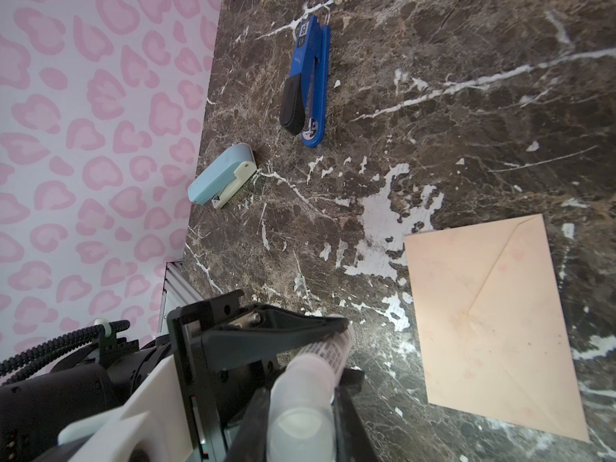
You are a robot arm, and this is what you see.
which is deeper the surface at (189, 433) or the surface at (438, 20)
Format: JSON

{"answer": "surface at (438, 20)"}

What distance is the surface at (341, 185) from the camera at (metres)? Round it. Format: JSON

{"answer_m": 0.34}

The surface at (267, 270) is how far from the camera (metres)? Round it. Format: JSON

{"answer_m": 0.43}

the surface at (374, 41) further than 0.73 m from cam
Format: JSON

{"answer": false}

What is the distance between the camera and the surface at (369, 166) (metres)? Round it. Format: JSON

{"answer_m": 0.32}

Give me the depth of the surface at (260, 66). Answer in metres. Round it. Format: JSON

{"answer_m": 0.46}

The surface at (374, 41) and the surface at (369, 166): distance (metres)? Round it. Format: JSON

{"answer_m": 0.14}

